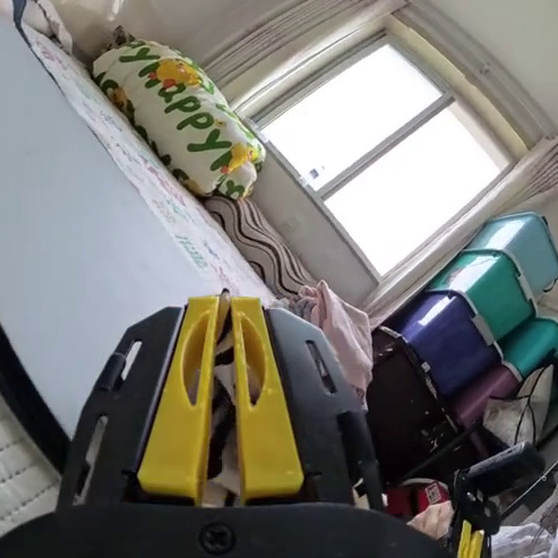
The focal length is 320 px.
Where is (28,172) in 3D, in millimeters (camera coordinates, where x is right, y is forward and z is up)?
(-264, 260, 119)

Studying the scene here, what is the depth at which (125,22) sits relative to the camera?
1489 millimetres

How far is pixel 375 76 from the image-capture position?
7.344 ft

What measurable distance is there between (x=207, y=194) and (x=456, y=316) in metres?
1.375

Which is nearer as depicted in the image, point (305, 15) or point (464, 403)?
point (464, 403)

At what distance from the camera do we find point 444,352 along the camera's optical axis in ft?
4.504

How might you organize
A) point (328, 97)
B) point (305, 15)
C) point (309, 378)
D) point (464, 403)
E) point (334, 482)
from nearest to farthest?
1. point (334, 482)
2. point (309, 378)
3. point (464, 403)
4. point (305, 15)
5. point (328, 97)

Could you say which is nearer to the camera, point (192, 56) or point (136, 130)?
point (136, 130)

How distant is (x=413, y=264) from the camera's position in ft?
6.181

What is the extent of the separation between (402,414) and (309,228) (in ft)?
4.010

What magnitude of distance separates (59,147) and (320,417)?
50.8 centimetres

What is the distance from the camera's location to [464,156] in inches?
84.41

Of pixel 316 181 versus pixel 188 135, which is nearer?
pixel 188 135

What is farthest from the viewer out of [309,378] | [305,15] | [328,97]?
[328,97]

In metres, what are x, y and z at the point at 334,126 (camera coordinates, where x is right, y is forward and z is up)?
(0.446, 2.248, 1.144)

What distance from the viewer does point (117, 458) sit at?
2.28 inches

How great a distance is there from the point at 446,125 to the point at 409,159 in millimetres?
475

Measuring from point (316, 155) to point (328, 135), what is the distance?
0.198 m

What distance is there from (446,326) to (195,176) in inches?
55.08

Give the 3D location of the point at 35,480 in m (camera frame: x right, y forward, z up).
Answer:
(-0.114, 0.104, -0.099)

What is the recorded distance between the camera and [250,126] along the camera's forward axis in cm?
203.6

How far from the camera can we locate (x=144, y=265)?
1.263ft

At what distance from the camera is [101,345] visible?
211 mm
